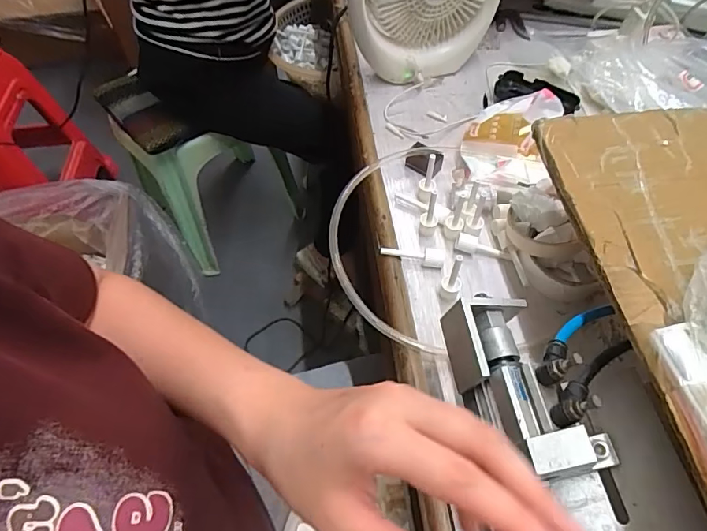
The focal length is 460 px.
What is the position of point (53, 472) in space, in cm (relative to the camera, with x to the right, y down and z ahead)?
(-11.7, 8.0, 20.1)

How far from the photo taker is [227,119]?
0.951 m

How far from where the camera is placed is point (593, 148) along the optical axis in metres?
0.366

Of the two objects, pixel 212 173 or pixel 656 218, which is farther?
pixel 212 173

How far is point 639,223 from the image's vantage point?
32.3cm

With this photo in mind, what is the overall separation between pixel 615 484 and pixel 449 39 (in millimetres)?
543

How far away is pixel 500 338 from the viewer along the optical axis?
1.106 ft

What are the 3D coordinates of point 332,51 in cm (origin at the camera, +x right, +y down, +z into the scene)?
(-4.4, -47.6, 98.5)

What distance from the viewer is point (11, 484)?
191mm

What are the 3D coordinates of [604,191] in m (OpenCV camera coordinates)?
(0.200, -0.060, 0.341)

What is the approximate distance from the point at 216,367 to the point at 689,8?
0.832 m

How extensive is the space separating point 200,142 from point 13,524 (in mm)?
905

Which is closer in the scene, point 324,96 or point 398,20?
point 398,20

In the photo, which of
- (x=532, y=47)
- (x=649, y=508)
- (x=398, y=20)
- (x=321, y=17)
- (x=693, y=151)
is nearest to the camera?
(x=649, y=508)

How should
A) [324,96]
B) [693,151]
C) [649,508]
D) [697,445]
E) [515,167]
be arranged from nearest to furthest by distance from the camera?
[697,445] → [649,508] → [693,151] → [515,167] → [324,96]

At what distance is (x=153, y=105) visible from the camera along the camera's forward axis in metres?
0.966

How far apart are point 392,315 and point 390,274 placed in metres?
0.042

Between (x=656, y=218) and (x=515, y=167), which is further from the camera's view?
(x=515, y=167)

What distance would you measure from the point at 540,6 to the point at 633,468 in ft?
2.378

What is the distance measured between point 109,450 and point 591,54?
646mm

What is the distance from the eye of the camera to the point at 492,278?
1.483 feet

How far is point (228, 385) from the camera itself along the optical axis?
268 millimetres

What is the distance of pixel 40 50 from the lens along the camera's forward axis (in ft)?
5.243
